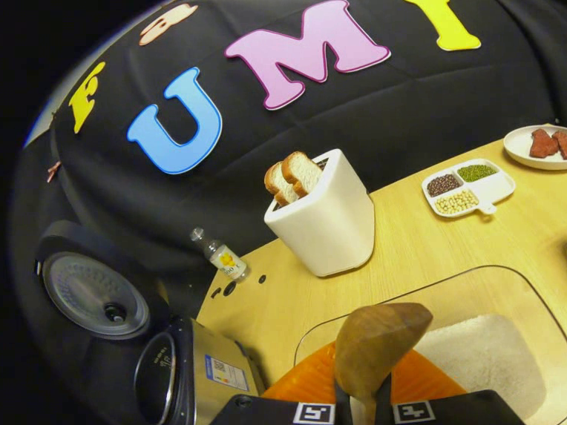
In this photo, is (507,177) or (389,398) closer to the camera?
(389,398)

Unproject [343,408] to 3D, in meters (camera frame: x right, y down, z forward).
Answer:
(0.014, 0.080, 0.056)

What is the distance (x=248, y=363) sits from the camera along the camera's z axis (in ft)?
0.991

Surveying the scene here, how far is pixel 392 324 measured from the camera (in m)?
0.069

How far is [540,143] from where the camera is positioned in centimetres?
25.0

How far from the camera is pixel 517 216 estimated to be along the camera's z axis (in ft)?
0.714

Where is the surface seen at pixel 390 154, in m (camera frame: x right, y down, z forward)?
(0.274, -0.183, 0.574)

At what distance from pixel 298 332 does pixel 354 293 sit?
4.65 inches

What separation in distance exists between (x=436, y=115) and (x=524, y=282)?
21.39 inches

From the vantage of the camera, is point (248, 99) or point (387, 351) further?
point (248, 99)

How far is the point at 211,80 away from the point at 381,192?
587 mm

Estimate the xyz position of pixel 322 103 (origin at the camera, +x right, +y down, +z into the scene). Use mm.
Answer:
(76, -313, 542)

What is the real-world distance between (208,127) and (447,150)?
67.9 cm

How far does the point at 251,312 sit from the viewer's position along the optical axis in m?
0.469

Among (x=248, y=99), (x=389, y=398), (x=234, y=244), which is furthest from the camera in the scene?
(x=234, y=244)

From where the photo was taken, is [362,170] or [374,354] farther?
[362,170]

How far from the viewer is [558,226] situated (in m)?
0.149

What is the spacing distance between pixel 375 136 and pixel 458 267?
44.5 cm

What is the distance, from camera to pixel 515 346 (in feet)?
0.338

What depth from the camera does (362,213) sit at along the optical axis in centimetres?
38.9

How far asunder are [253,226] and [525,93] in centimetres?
103.3

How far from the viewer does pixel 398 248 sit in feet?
1.132

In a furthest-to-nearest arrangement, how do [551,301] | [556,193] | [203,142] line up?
[203,142], [556,193], [551,301]
